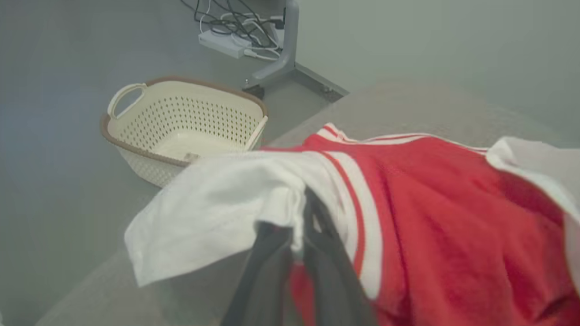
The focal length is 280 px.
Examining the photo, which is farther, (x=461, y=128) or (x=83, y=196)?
(x=83, y=196)

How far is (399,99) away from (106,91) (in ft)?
2.950

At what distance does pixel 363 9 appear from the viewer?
0.663 meters

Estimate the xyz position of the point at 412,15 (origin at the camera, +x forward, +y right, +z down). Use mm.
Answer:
(590, 256, -310)

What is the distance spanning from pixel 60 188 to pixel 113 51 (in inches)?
24.00

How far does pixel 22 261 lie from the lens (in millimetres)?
521

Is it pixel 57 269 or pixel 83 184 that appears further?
pixel 83 184

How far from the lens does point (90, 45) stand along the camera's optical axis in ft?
3.415

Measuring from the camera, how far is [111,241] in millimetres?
556

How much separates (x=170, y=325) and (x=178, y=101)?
622 mm

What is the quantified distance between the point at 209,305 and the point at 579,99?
646 mm

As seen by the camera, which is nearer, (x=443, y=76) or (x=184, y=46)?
(x=443, y=76)

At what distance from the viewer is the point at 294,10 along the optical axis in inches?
32.03

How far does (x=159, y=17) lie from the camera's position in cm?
122.9

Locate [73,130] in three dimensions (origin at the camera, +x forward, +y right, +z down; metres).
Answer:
(0.757, -0.570, -0.086)

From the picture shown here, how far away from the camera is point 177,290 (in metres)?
0.154

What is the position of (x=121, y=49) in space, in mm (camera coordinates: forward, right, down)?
(1048, -606, -411)

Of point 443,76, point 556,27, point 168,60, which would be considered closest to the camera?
point 556,27

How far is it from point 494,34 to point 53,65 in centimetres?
122.6

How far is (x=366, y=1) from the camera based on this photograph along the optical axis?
2.131 feet

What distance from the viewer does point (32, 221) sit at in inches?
22.77

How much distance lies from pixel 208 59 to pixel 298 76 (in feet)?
1.134

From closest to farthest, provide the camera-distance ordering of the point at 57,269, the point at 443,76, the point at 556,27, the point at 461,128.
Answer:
the point at 461,128 → the point at 556,27 → the point at 57,269 → the point at 443,76
